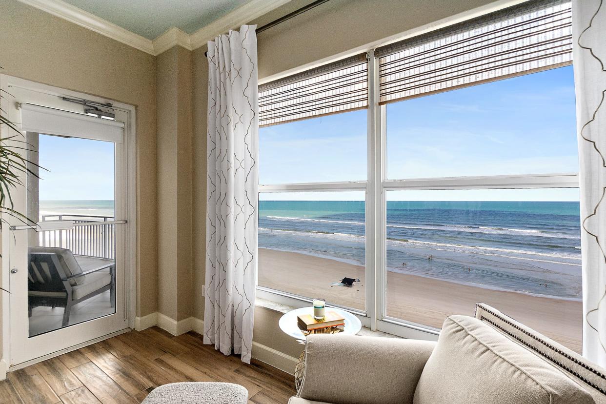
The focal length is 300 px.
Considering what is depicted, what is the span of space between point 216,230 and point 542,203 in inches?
84.3

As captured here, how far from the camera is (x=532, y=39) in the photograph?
140 cm

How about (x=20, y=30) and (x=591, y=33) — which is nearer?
(x=591, y=33)

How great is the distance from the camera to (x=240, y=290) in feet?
7.57

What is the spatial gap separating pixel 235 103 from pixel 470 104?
161cm

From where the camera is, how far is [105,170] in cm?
271

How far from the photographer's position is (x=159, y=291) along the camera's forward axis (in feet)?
9.65

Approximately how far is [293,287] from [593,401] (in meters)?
1.90

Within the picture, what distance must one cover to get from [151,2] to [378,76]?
1804 mm

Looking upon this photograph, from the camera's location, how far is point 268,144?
2.56m

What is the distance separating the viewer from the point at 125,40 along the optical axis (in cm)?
270

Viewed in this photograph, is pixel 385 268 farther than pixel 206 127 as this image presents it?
No

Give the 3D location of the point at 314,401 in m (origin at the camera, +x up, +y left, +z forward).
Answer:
(-0.80, -0.05, 1.21)

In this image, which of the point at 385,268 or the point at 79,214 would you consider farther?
the point at 79,214

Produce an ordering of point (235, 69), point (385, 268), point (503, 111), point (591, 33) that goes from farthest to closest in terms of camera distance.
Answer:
1. point (235, 69)
2. point (385, 268)
3. point (503, 111)
4. point (591, 33)

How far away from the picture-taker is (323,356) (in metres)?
1.25

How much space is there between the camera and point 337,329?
1616 mm

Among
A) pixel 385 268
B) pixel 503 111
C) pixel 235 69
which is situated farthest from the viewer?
pixel 235 69

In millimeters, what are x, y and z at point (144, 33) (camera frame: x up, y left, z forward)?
(1518, 1426, 2717)

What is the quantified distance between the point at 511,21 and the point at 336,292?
1.85 meters

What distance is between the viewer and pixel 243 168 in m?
2.29

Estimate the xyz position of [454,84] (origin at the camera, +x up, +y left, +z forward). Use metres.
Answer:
(0.63, -0.81, 1.62)

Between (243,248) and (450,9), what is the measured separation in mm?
1955
